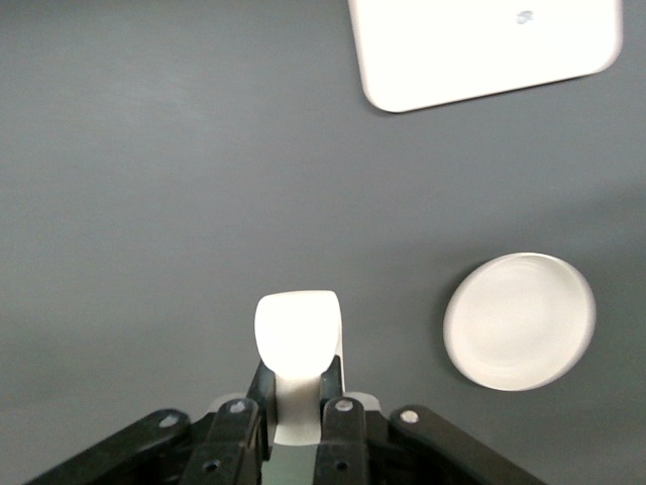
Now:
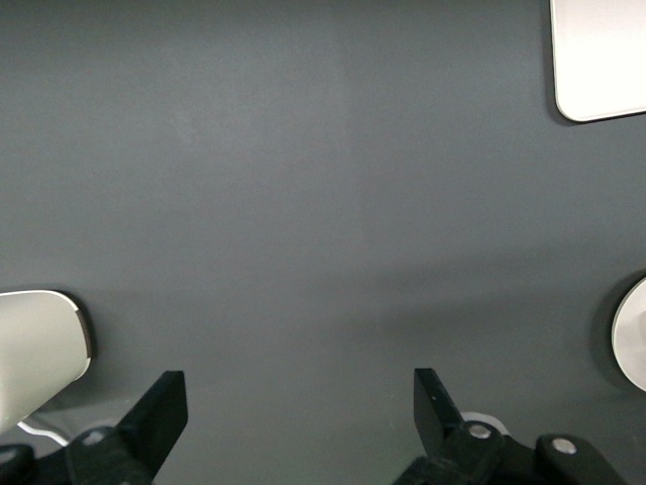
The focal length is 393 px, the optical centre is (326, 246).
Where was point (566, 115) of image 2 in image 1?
[379, 107]
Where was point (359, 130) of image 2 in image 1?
[160, 131]
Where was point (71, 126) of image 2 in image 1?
out of view
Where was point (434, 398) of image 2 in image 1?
on the gripper
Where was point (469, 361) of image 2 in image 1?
hidden
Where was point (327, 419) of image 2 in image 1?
hidden
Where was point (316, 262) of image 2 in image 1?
[134, 270]
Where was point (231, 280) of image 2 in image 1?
[48, 292]
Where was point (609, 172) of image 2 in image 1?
[430, 162]
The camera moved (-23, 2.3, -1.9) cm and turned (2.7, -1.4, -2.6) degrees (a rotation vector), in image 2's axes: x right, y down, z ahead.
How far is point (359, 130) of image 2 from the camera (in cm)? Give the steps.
In image 1: (160, 131)
Lens distortion: small
Without the rotation = (160, 131) rotated by (-2.7, 1.4, 2.6) degrees = (178, 145)
Shift in x = 178 - 359 = -181 px
Pixels from centre = 178 - 326 = -148 px
Depth = (focal length × move right - pixels from centre × move ahead) / shift = (393 × (-23) - (-148) × (-1.9)) / (-181) = (-9039 - 281.2) / (-181) = -9320.2 / (-181) = 51.5 cm
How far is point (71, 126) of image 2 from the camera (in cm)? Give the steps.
In image 1: out of view, so can't triangulate
Estimated depth ≈ 50.2 cm
